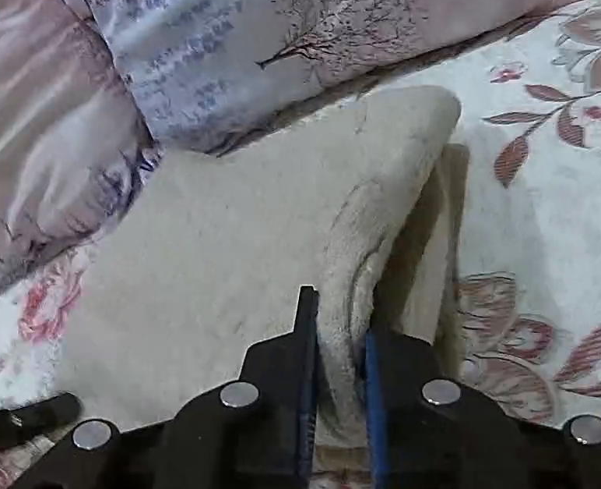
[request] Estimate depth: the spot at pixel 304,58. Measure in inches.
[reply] roughly 14.0 inches
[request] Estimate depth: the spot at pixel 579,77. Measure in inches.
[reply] roughly 10.0 inches
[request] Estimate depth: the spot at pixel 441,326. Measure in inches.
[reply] roughly 8.2 inches
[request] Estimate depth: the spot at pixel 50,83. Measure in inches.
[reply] roughly 15.7 inches
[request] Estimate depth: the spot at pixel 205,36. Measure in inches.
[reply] roughly 13.6 inches
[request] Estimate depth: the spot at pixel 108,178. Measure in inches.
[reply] roughly 17.2 inches
